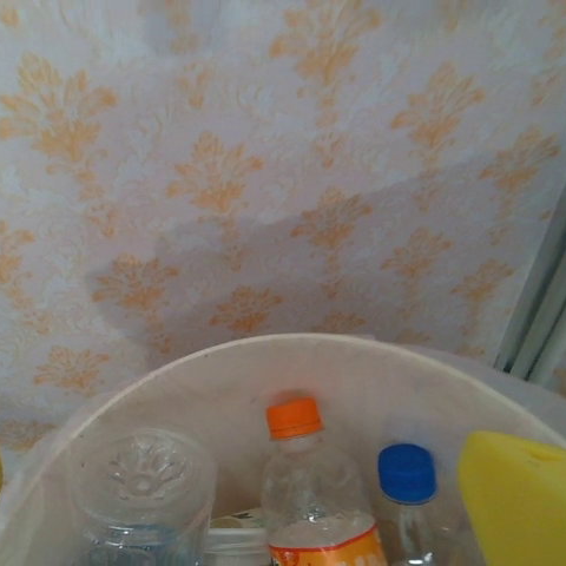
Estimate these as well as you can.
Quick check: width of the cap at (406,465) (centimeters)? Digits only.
3
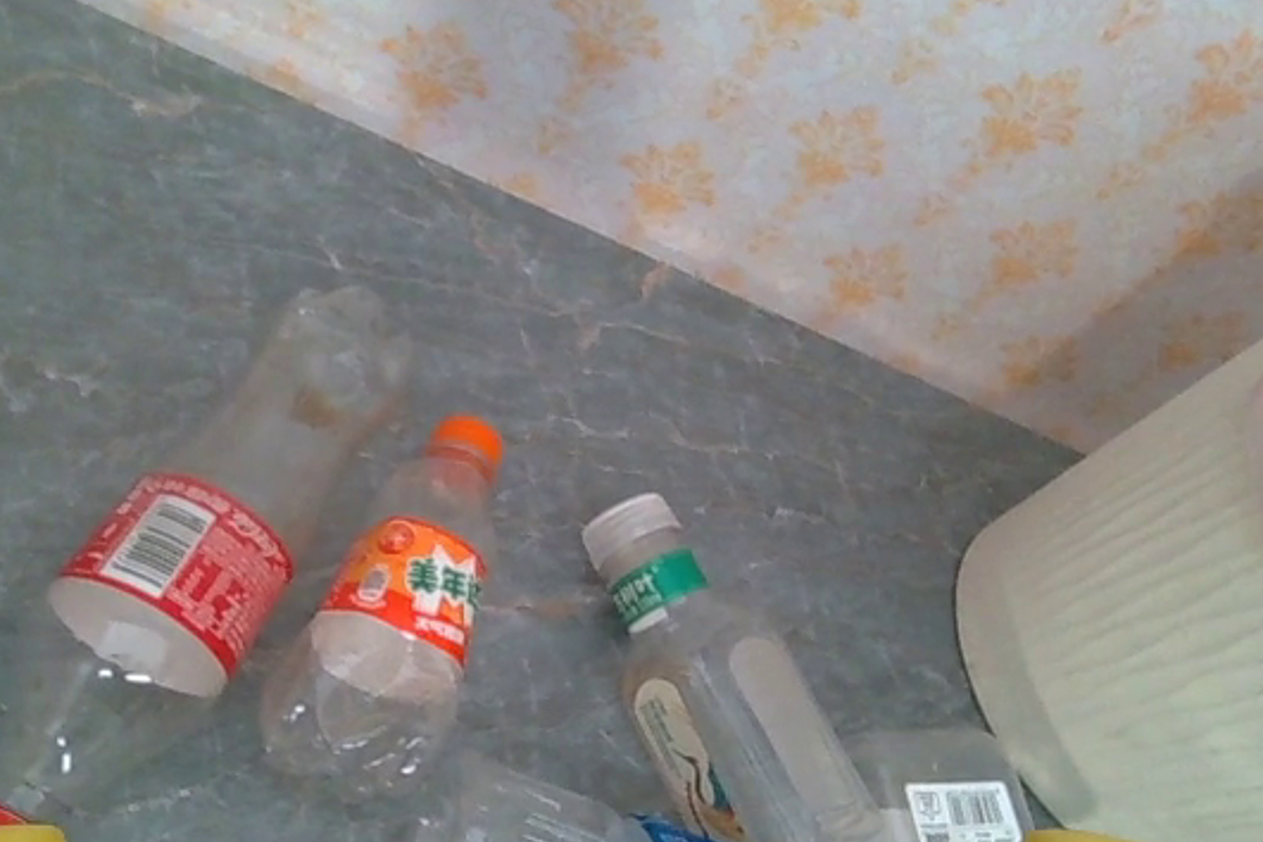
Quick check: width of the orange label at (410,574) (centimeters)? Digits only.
5
